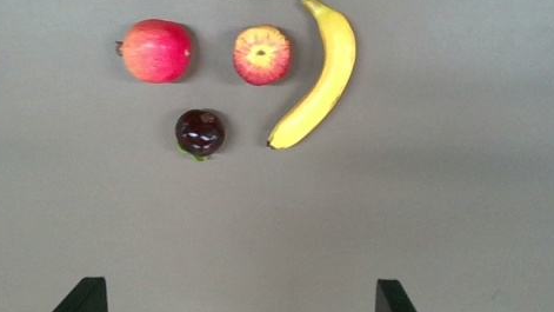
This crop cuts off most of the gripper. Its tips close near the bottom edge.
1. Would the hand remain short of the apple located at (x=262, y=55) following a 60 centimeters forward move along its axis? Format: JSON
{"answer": false}
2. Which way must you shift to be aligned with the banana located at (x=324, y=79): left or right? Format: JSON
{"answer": "right"}
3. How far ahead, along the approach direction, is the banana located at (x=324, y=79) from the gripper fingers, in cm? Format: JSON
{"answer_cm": 39.3}
